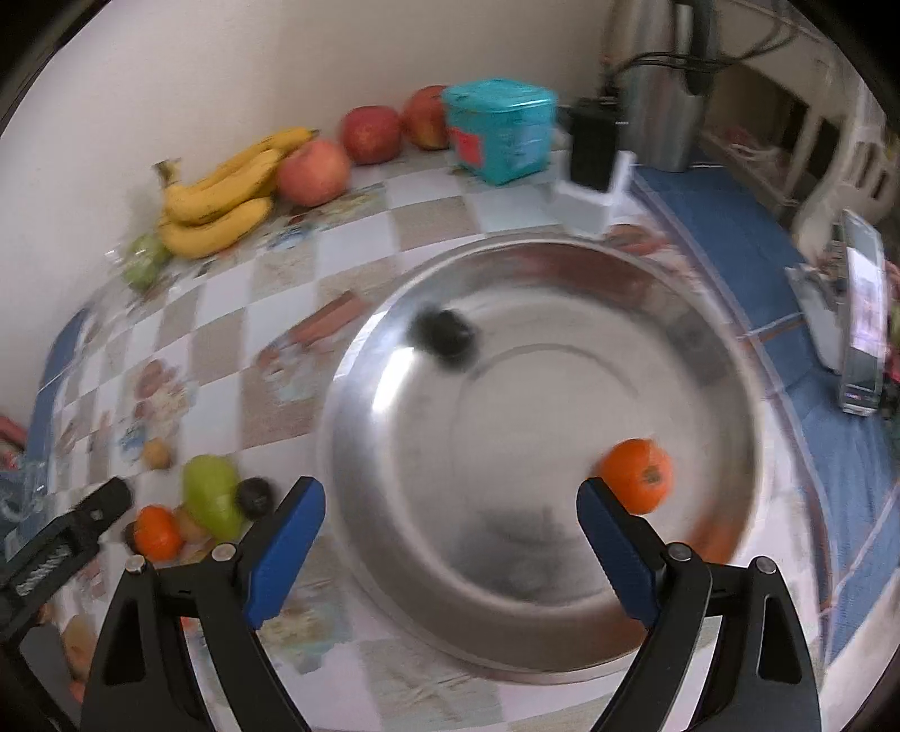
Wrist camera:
The estimated width of the blurred dark avocado is 3 cm.
The white stand is at a depth of 22 cm.
The camera is separated from the teal box by 22 cm.
The steel plate and the orange differ in depth, and the closer of them is the orange.
The length of the blurred dark avocado is about 4 cm.
distance from the white stand at (588, 211) to the steel plate at (562, 253) is roughly 7 cm
